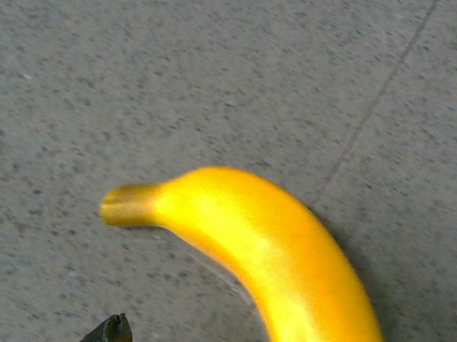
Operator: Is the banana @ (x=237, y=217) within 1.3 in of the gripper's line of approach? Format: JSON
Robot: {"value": true}
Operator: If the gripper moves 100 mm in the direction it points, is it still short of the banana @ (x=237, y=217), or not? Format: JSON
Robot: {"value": false}
